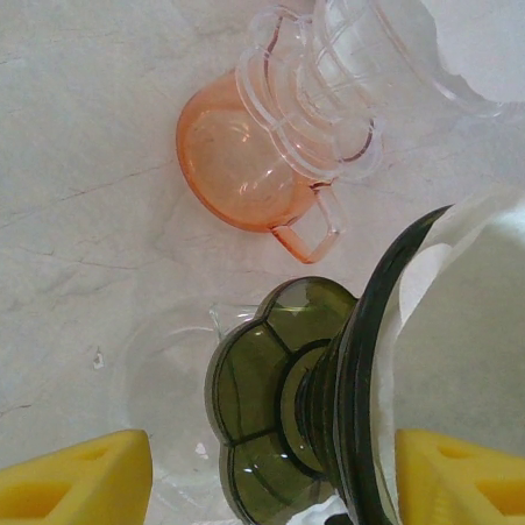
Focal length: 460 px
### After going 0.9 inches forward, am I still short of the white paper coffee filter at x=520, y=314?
yep

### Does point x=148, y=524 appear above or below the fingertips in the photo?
below

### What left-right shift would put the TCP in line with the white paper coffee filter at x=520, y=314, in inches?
right by 2.9 inches

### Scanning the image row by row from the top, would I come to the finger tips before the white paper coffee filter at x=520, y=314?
nope

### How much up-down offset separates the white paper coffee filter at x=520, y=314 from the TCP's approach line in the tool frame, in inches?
up by 0.2 inches

